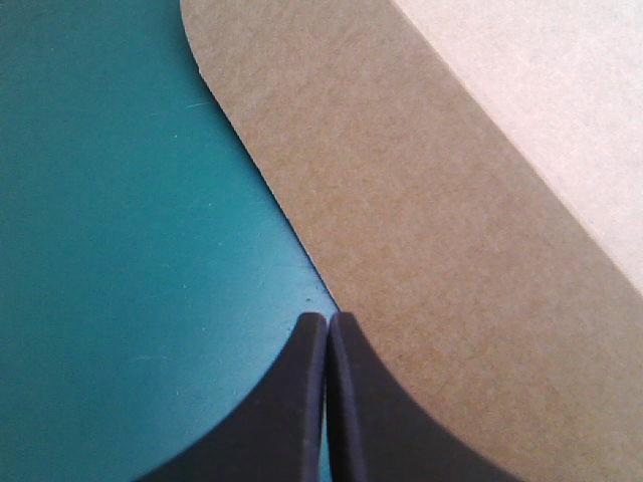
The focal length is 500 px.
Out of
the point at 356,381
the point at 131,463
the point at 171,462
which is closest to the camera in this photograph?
the point at 171,462

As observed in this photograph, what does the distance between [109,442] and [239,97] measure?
16.7 centimetres

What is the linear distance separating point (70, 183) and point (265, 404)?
21.4 centimetres

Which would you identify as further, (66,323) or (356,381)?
(66,323)

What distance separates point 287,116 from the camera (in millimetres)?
234

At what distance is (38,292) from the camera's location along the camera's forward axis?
0.751ft

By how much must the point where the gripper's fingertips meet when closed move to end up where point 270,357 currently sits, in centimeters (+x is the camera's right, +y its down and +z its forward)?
(-2.2, 2.8, 9.1)

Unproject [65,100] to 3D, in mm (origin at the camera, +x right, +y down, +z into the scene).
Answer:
(-138, -64, 273)

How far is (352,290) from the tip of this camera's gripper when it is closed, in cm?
9.8

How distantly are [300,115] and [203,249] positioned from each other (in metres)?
0.078

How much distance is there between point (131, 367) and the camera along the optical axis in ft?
0.702

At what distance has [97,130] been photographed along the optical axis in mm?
264

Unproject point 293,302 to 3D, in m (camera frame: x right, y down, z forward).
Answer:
(-0.012, 0.038, 0.224)

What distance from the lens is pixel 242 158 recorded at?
255 millimetres

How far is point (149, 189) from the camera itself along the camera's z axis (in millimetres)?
249

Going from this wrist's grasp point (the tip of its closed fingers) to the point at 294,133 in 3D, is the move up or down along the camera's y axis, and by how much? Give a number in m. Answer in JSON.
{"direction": "up", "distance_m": 0.072}

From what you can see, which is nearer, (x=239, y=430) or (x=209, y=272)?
(x=239, y=430)

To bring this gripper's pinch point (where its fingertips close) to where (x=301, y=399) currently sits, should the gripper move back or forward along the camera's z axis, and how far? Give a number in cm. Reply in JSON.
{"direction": "back", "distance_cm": 4.1}

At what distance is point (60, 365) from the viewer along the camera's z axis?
0.706 feet

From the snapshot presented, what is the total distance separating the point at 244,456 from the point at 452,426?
6.05 inches

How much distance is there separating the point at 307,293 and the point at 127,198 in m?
0.103

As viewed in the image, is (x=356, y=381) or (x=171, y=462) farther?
(x=356, y=381)

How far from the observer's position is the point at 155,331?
22.0 cm

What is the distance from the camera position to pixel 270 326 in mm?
219

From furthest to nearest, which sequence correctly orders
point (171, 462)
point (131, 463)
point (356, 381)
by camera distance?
point (131, 463) → point (356, 381) → point (171, 462)

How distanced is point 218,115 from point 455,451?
0.229 m

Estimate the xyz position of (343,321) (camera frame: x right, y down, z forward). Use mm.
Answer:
(5, 23, 112)
